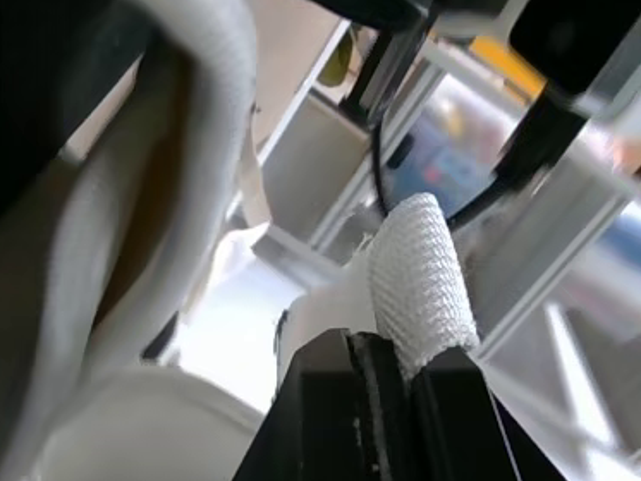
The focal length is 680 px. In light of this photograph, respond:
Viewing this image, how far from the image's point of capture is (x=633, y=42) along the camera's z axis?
165 millimetres

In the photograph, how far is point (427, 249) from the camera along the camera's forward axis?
0.312 ft

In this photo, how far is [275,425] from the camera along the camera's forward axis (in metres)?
0.071

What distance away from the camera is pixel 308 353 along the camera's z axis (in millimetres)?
82

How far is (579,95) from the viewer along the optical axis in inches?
6.89

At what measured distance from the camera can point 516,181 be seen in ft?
0.707

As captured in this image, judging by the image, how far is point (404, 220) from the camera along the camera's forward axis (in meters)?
0.099

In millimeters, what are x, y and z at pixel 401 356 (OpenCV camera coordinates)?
(10, 14, 82)

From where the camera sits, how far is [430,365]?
0.076 metres

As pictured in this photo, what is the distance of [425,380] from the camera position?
73mm

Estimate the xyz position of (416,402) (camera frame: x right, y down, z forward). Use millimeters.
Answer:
(10, 18, 72)

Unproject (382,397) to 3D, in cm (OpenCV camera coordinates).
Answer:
(0.7, 1.7, 7.3)
